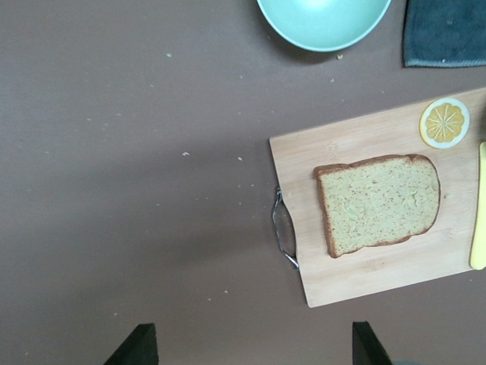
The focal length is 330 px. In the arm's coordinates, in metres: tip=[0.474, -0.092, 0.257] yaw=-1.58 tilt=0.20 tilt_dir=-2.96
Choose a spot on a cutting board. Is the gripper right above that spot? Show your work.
Cutting board: at (436, 254)
Spot straight below the gripper: (257, 189)
Gap right in the image ≈ 0.238 m
Gap up in the image ≈ -0.095 m
Image right, in the arm's axes = (cos(yaw), sin(yaw)) = (cos(-1.58), sin(-1.58)) = (-0.009, -1.000)
Image up, in the arm's axes = (-sin(yaw), cos(yaw)) = (1.000, -0.009)
Move = gap right × image right + gap up × image up = 0.238 × (-0.009, -1.000) + (-0.095) × (1.000, -0.009) = (-0.097, -0.237) m
Goal = tip + move = (0.474, -0.092) + (-0.097, -0.237) = (0.377, -0.329) m
Length of the move = √((-0.097)² + (-0.237)²) = 0.256 m
Lined up (within 0.02 m)? 0.256 ≥ 0.02, so no
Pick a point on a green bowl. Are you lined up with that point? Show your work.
Green bowl: at (318, 24)
Spot straight below the gripper: (257, 189)
Gap right in the image ≈ 0.069 m
Gap up in the image ≈ 0.181 m
Image right, in the arm's axes = (cos(yaw), sin(yaw)) = (cos(-1.58), sin(-1.58)) = (-0.009, -1.000)
Image up, in the arm's axes = (-sin(yaw), cos(yaw)) = (1.000, -0.009)
Move = gap right × image right + gap up × image up = 0.069 × (-0.009, -1.000) + 0.181 × (1.000, -0.009) = (0.180, -0.071) m
Goal = tip + move = (0.474, -0.092) + (0.180, -0.071) = (0.654, -0.163) m
Length of the move = √(0.180² + (-0.071)²) = 0.193 m
Lined up (within 0.02 m)? 0.193 ≥ 0.02, so no
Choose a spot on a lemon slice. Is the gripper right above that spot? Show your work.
Lemon slice: at (446, 119)
Spot straight below the gripper: (257, 189)
Gap right in the image ≈ 0.222 m
Gap up in the image ≈ 0.082 m
Image right, in the arm's axes = (cos(yaw), sin(yaw)) = (cos(-1.58), sin(-1.58)) = (-0.009, -1.000)
Image up, in the arm's axes = (-sin(yaw), cos(yaw)) = (1.000, -0.009)
Move = gap right × image right + gap up × image up = 0.222 × (-0.009, -1.000) + 0.082 × (1.000, -0.009) = (0.080, -0.223) m
Goal = tip + move = (0.474, -0.092) + (0.080, -0.223) = (0.554, -0.315) m
Length of the move = √(0.080² + (-0.223)²) = 0.237 m
Lined up (within 0.02 m)? 0.237 ≥ 0.02, so no
